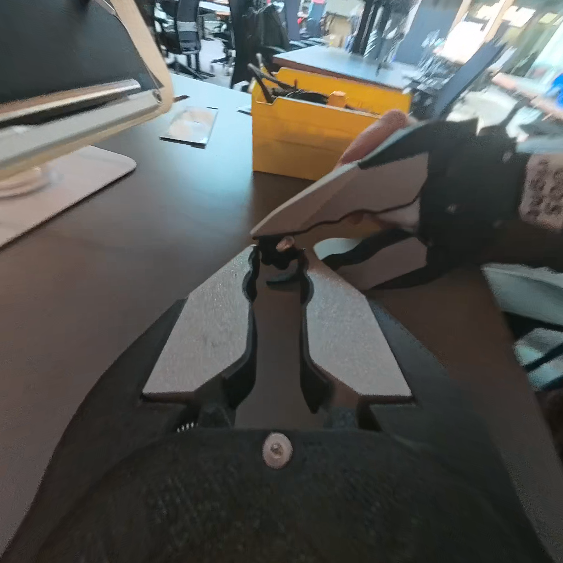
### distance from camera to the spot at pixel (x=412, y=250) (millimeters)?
Around 155 millimeters.

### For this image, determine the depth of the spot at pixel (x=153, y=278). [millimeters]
Around 220 millimeters.

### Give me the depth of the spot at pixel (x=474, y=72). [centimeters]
Around 155.8 centimeters.

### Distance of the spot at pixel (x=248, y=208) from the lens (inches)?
Around 12.3 inches.

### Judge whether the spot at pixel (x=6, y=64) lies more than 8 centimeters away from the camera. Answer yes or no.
Yes.

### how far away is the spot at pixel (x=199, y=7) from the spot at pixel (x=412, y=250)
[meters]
Around 4.335 meters.

